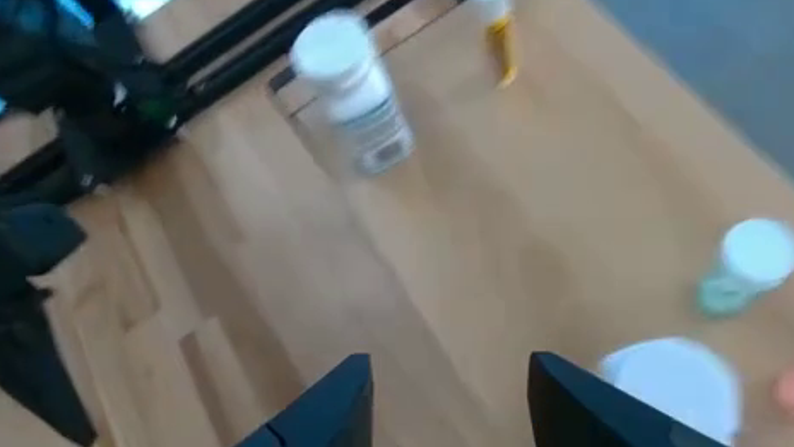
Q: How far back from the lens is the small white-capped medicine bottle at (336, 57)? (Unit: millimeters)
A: 269 mm
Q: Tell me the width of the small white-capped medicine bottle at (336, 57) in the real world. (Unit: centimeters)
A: 3.6 cm
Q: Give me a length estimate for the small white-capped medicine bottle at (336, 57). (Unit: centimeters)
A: 8.9 cm
